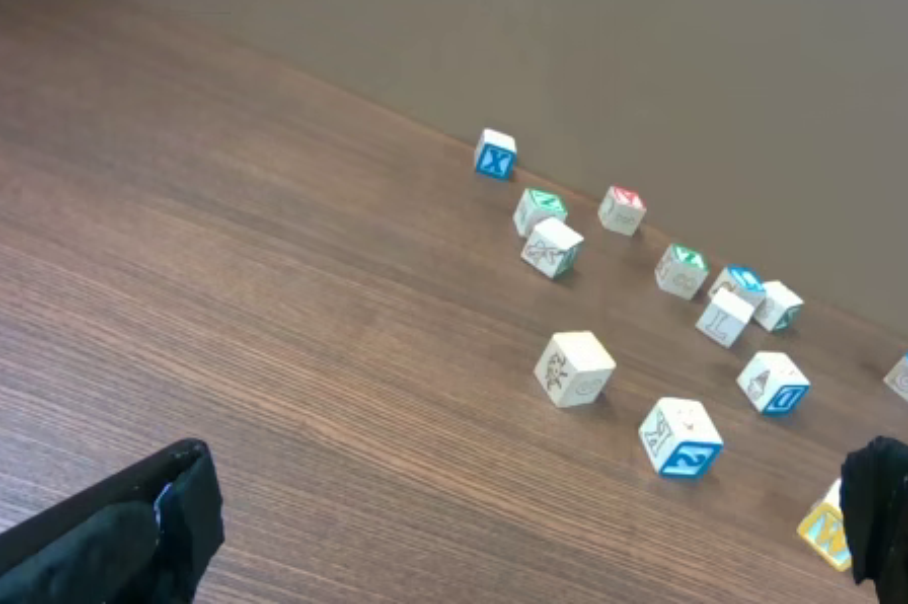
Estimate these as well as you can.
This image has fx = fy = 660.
(1) Scanning the gripper right-to-left across the camera view, does it line up with the baseball-picture cube seen at (677, 432) after or before crossing where it is now?
Solution: Before.
(2) Pulling the baseball-picture cube seen at (677, 432) toward the side edge of the photo it's farthest from: right or left?
Solution: Left.
